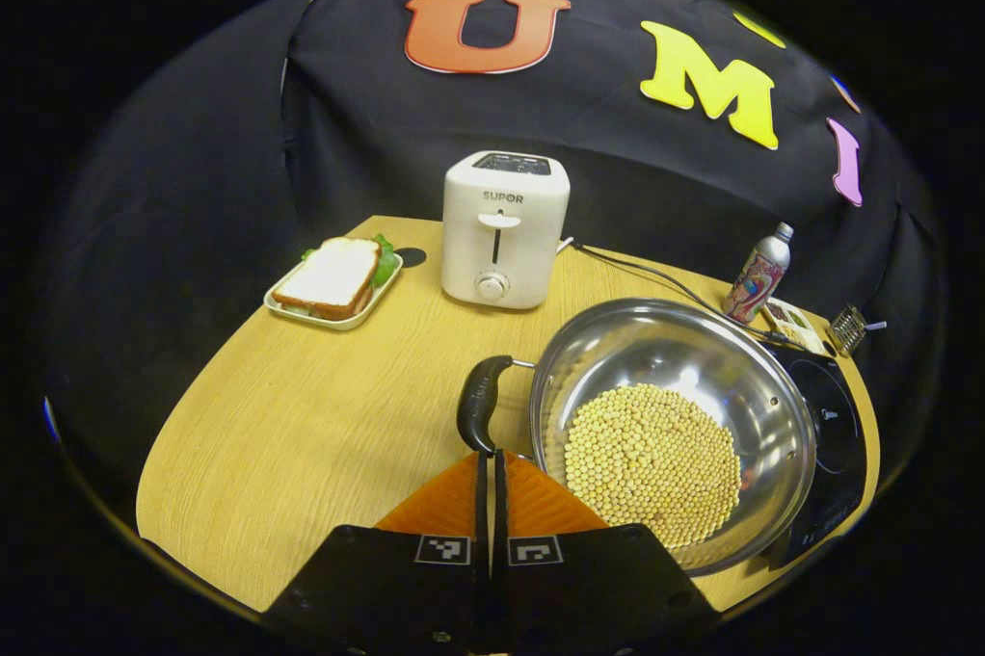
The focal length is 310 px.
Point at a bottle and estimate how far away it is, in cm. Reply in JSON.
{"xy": [752, 293], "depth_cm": 33.6}
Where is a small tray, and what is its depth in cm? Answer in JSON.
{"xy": [276, 307], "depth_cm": 28.3}
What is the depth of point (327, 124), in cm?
41.5
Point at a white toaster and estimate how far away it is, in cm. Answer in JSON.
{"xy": [507, 187], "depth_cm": 24.1}
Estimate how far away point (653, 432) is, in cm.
23.8
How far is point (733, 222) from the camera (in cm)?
49.8
